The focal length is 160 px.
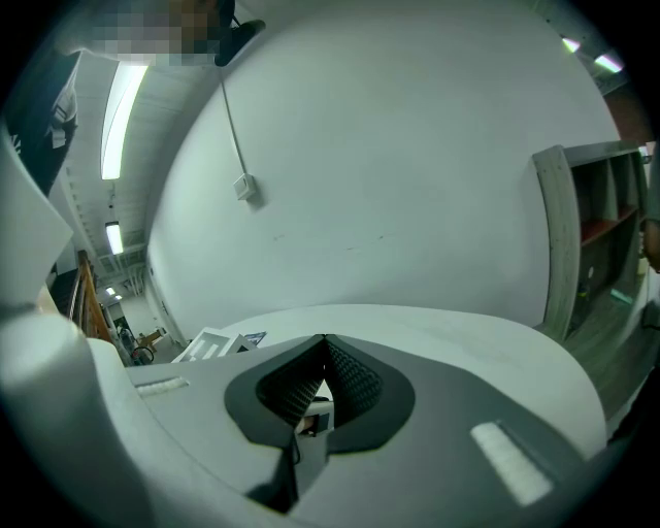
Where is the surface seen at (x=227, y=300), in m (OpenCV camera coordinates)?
(-0.649, 0.253, 0.895)

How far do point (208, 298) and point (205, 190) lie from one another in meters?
0.790

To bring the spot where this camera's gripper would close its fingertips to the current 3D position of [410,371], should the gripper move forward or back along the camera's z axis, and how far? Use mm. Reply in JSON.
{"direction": "back", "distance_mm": 47}

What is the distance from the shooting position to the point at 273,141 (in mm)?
495

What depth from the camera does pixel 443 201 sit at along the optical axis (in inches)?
13.96

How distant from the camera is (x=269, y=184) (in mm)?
550

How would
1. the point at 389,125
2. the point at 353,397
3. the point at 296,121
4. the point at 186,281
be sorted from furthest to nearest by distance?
1. the point at 186,281
2. the point at 296,121
3. the point at 389,125
4. the point at 353,397

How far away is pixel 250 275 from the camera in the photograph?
727 mm

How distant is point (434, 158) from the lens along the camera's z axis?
0.332 metres

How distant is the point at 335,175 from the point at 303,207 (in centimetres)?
15.3

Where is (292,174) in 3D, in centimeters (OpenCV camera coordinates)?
(-12.6, -30.7, 50.5)

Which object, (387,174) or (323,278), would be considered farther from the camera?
(323,278)

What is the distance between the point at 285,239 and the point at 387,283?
401 millimetres

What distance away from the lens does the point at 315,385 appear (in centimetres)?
9.1

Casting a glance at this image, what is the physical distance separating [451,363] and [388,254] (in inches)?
13.09

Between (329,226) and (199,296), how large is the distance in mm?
1328

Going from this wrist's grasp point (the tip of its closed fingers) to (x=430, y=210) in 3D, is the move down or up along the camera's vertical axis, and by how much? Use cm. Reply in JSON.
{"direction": "up", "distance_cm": 19.3}

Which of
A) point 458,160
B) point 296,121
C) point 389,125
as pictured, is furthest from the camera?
point 296,121

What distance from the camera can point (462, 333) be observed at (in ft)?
0.675

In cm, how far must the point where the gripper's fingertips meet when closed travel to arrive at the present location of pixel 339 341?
1.9

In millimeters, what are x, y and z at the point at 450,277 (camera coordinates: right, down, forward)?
(364, 49, 395)

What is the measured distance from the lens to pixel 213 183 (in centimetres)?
68.0

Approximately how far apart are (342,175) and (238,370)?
0.506 m

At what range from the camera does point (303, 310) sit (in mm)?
603

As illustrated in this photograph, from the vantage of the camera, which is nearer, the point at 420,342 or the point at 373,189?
the point at 420,342

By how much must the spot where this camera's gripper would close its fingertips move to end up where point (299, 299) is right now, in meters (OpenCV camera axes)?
(-0.111, 0.106, 0.531)
